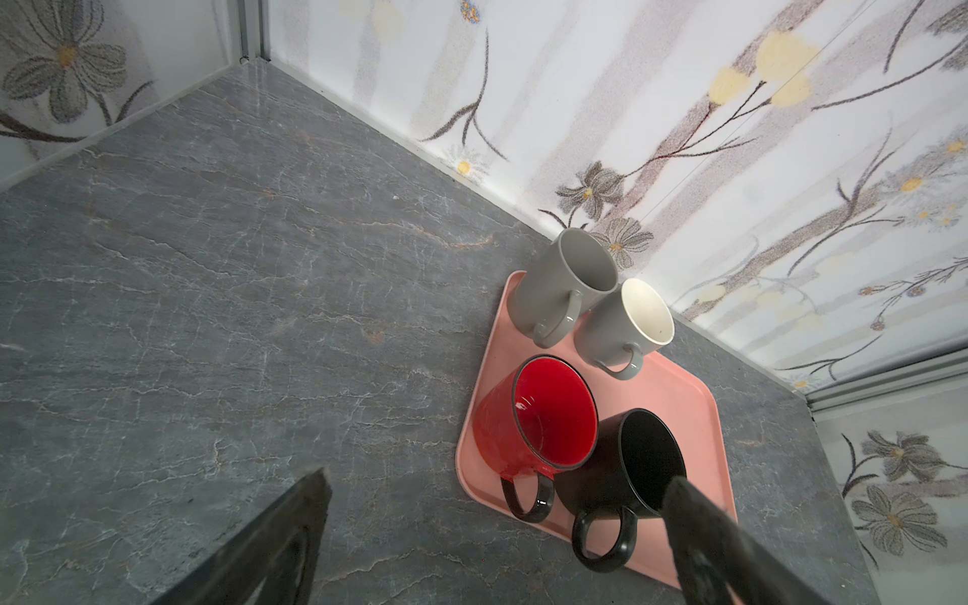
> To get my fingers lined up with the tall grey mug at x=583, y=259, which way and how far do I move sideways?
Right 10.7 cm
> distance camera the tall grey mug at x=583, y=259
39.4 cm
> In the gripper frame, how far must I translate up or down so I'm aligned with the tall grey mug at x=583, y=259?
Down 5.0 cm
